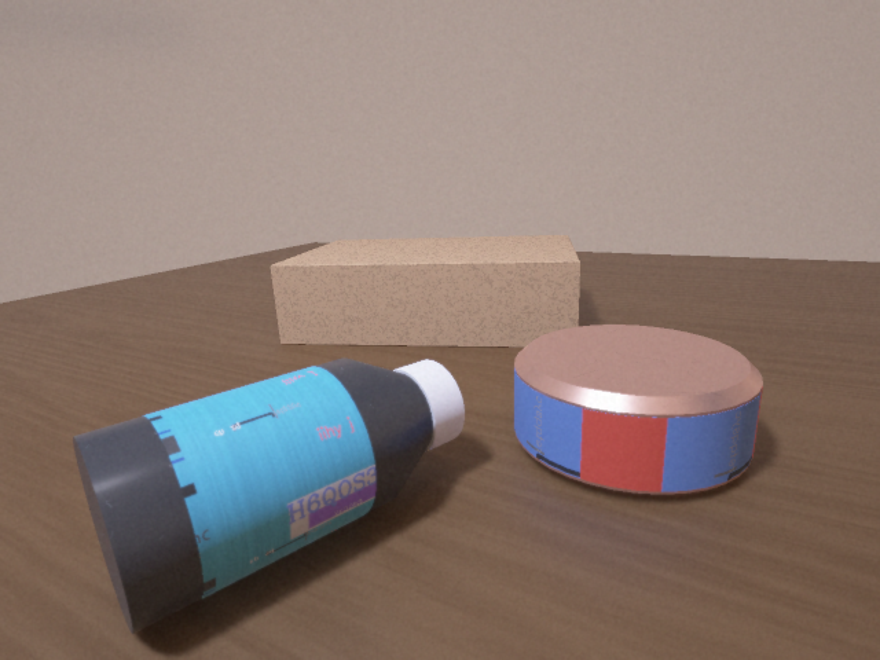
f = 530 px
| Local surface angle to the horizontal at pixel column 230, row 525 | 83° |
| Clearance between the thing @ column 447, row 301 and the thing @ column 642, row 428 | 2.6 in |
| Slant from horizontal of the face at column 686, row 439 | 90° |
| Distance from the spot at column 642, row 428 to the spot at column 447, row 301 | 6.7 in |
